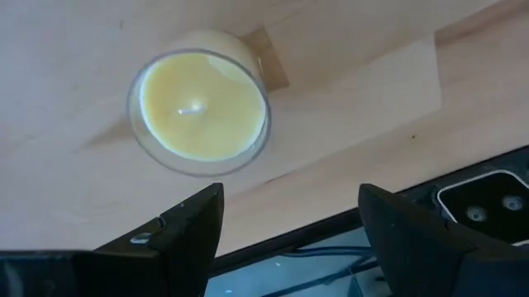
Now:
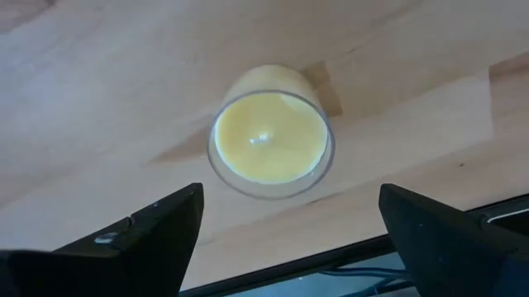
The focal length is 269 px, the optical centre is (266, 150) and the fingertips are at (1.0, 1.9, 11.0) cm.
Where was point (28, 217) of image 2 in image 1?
out of view
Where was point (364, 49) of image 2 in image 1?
[305, 13]
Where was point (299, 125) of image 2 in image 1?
[234, 94]
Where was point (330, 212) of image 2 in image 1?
[286, 191]
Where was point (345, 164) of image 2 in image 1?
[294, 140]
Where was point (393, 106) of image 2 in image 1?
[339, 76]
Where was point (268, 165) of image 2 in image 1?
[204, 139]
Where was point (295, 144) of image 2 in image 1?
[232, 115]
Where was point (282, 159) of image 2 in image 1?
[219, 132]
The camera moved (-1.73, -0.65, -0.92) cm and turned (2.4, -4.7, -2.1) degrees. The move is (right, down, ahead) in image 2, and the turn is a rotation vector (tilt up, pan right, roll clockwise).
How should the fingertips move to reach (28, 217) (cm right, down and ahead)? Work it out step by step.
In image 1: out of view, so can't triangulate
Depth by eye ≈ 19.5 cm
Right of the camera ≈ -17.5 cm
Down from the camera ≈ 4.9 cm
Offset = (right, down, depth) - fingertips = (-17.5, 4.9, 19.5) - (1.0, 1.9, 11.0) = (-18.5, 3.0, 8.5) cm
Between the fingers? no
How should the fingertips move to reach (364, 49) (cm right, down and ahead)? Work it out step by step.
In image 1: (305, 13)
Lens distortion: small
With the camera's turn undone = (305, 13) rotated by (-2.4, 4.7, 2.1) degrees = (332, 27)
Parallax in x = 332 - 364 = -32 px
Pixels from centre = 332 - 266 = 66 px
Depth = (focal length · move right - pixels from centre · move ahead) / parallax = (269 · (-1.73) - 66 · (-0.92)) / (-32) = (-465.37 - (-60.72)) / (-32) = -404.65 / (-32) = 12.6 cm
Right of the camera = (x - centre x) · depth / focal length = (364 - 266) · 12.6 / 269 = 4.6 cm
Down from the camera = (y - centre y) · depth / focal length = (49 - 150) · 12.6 / 269 = -4.7 cm
Offset = (right, down, depth) - fingertips = (4.6, -4.7, 12.6) - (1.0, 1.9, 11.0) = (3.6, -6.6, 1.6) cm
Between the fingers? no
